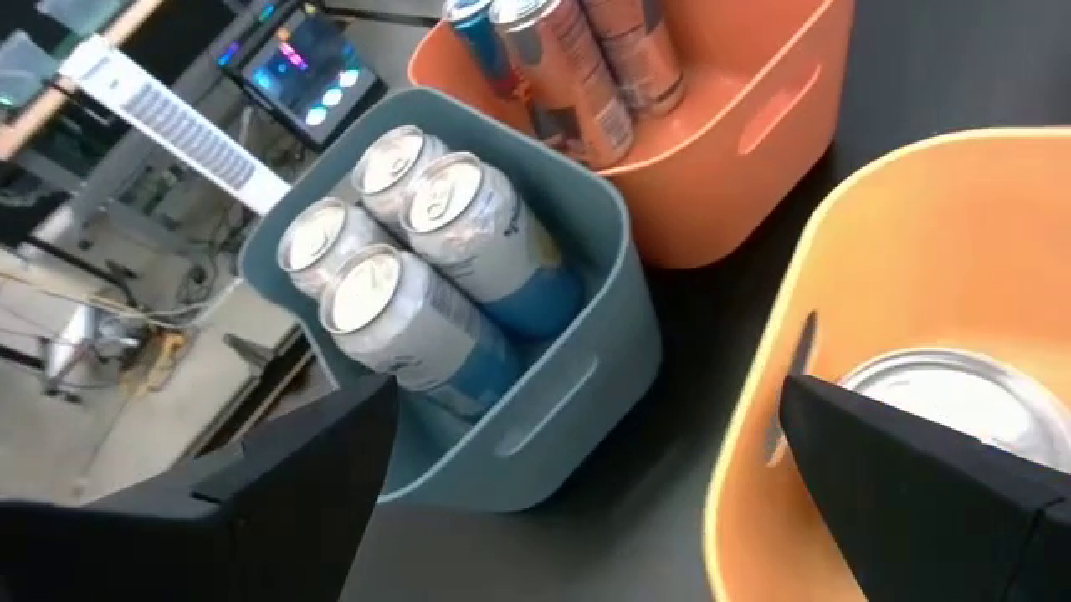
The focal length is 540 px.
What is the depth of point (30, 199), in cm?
249.3
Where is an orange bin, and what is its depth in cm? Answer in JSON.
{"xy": [720, 158], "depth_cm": 25.7}
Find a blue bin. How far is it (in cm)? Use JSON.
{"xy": [492, 467], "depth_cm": 24.2}
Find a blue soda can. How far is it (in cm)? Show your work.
Location: (474, 228)
Endpoints: (461, 286), (528, 209)
Size in pixels = √((528 - 461)² + (286 - 209)²) = 102 px
Physical size ≈ 5.7 cm
Depth = focal length · physical size / size in pixels = 540 · 5.7 / 102 = 30.2 cm
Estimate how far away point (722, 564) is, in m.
0.154
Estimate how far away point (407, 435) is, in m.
0.331
